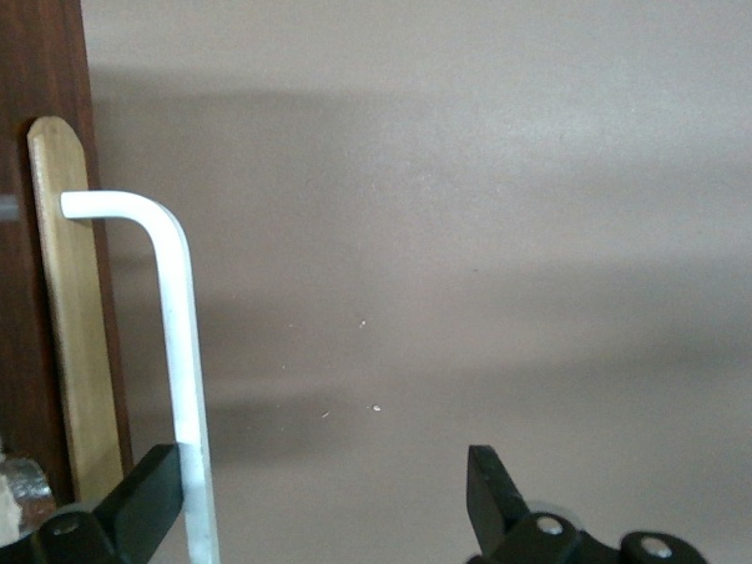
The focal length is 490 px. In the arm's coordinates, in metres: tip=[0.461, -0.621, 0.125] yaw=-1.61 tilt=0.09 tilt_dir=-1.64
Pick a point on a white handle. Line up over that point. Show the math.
White handle: at (80, 205)
Spot straight below the gripper: (321, 377)
Offset right in the picture ≈ -0.069 m
Offset up in the picture ≈ 0.091 m
Picture right, in the arm's axes = (cos(yaw), sin(yaw)) = (cos(-1.61), sin(-1.61)) = (-0.039, -0.999)
Picture up, in the arm's axes = (-sin(yaw), cos(yaw)) = (0.999, -0.039)
Move = offset right · picture right + offset up · picture up = -0.069 · (-0.039, -0.999) + 0.091 · (0.999, -0.039) = (0.094, 0.065) m
Target = tip + move = (0.461, -0.621) + (0.094, 0.065) = (0.555, -0.556) m
Length of the move = √(0.094² + 0.065²) = 0.114 m
Lined up to begin with (within 0.02 m)? 0.114 ≥ 0.02, so no
